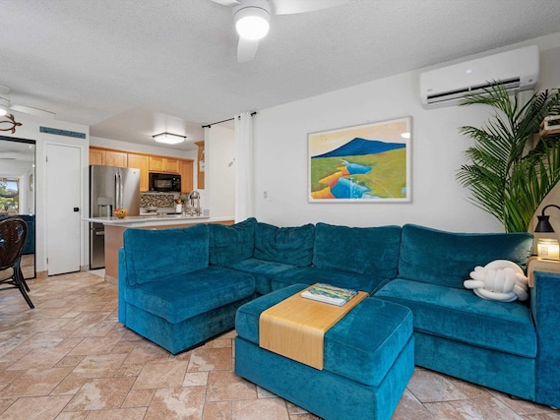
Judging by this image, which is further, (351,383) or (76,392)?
(76,392)

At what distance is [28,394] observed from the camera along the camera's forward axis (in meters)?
1.60

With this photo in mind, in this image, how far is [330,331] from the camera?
4.75 ft

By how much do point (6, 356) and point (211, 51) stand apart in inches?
111

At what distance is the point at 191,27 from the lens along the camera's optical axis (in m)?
2.04

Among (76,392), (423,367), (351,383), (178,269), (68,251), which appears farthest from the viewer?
(68,251)

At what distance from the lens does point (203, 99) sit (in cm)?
352

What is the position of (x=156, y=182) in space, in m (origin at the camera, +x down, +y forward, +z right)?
(-0.60, 6.12, -2.70)

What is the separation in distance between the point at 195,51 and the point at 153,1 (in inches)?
24.7

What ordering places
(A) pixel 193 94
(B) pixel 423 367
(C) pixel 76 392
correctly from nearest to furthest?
(C) pixel 76 392 → (B) pixel 423 367 → (A) pixel 193 94

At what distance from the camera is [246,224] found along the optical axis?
3.43 metres

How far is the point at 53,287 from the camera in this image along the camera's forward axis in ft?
12.1

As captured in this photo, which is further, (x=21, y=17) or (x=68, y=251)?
(x=68, y=251)

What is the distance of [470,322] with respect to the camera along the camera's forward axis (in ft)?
5.61

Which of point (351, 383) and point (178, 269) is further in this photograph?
point (178, 269)

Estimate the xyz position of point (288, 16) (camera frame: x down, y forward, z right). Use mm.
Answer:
(-1320, 1938, 57)

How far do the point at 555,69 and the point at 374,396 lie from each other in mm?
2772

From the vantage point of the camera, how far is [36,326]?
251 cm

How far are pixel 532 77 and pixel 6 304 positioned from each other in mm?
5405

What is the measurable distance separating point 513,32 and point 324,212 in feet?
7.30

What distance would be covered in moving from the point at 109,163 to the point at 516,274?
6.24 metres

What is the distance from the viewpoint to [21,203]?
155 inches

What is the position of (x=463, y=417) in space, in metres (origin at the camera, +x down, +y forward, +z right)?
(1.08, 1.51, 0.95)
